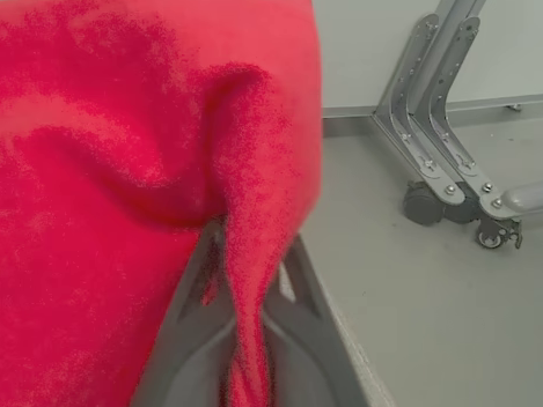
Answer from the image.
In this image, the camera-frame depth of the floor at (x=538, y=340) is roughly 72.0 centimetres.
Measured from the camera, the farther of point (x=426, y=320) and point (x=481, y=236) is point (x=481, y=236).
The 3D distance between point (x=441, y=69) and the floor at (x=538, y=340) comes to 38.8 centimetres.
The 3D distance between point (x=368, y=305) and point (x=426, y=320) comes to 7.1 centimetres.
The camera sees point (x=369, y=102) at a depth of 89.0 centimetres.
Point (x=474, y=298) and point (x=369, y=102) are 33.3 centimetres apart.
